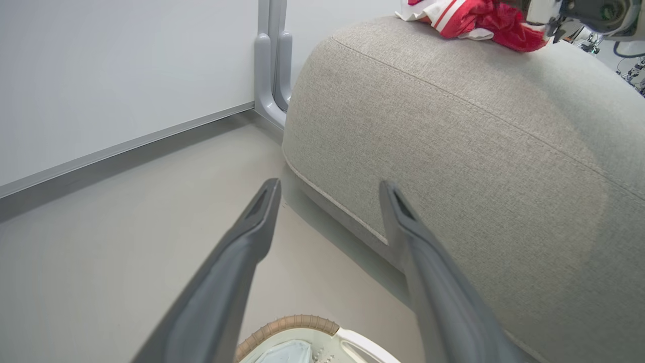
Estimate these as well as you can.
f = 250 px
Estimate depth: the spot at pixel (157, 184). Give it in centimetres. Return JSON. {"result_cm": 51.6}
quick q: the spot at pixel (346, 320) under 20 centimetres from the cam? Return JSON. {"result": false}
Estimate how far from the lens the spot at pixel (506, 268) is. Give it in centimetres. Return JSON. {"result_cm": 27.9}
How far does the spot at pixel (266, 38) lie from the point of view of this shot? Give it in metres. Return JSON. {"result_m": 0.564}
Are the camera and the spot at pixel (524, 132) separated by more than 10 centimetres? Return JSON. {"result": true}
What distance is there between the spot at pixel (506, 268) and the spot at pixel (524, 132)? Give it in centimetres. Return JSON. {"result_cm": 15.5}
